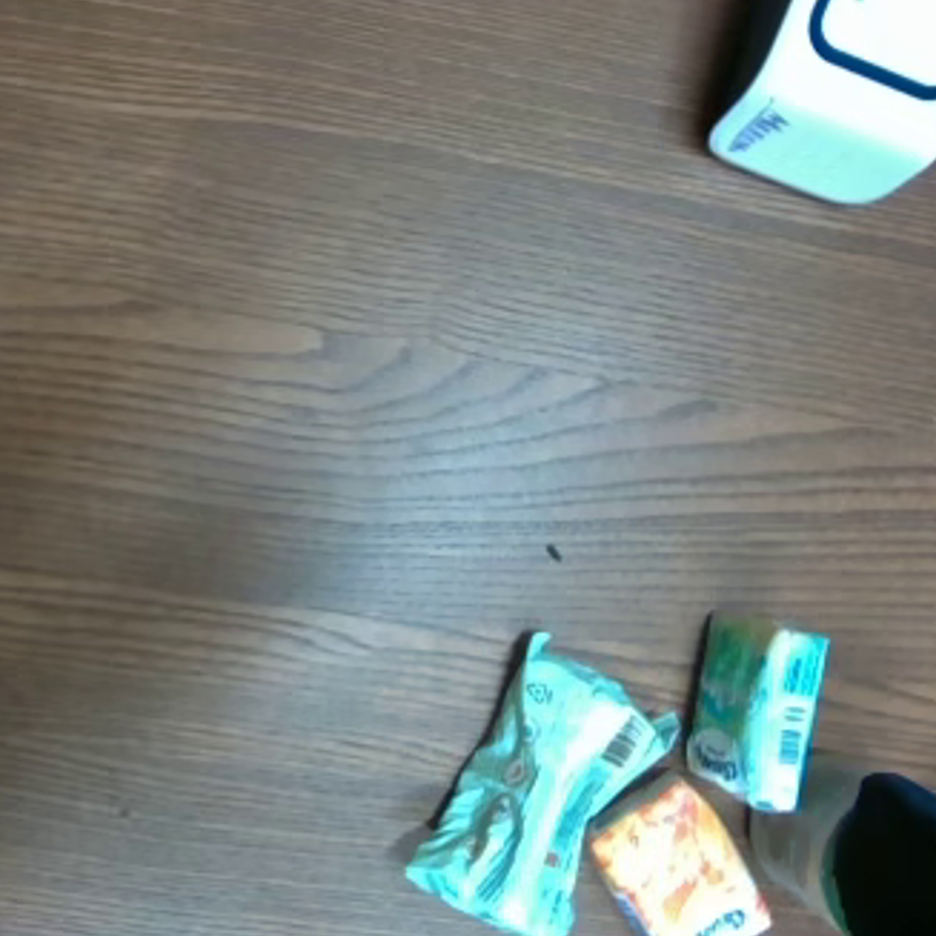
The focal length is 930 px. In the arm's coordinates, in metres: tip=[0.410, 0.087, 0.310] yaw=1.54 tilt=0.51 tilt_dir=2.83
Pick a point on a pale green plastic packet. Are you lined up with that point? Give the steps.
Pale green plastic packet: pixel (571, 745)
Spot straight below the gripper: (275, 583)
Offset right in the image: about 0.124 m
Offset up in the image: about -0.067 m
Image right, in the arm's axes = (cos(yaw), sin(yaw)) = (cos(1.54), sin(1.54)) = (0.031, 1.000)
Image up, in the arm's axes = (-sin(yaw), cos(yaw)) = (-1.000, 0.031)
Move = offset right * image right + offset up * image up = 0.124 * (0.031, 1.000) + (-0.067) * (-1.000, 0.031) = (0.071, 0.122) m
Goal = tip + move = (0.410, 0.087) + (0.071, 0.122) = (0.481, 0.209) m
Length of the move = sqrt(0.071^2 + 0.122^2) = 0.141 m
Lined up (within 0.02 m)? 0.141 >= 0.02, so no
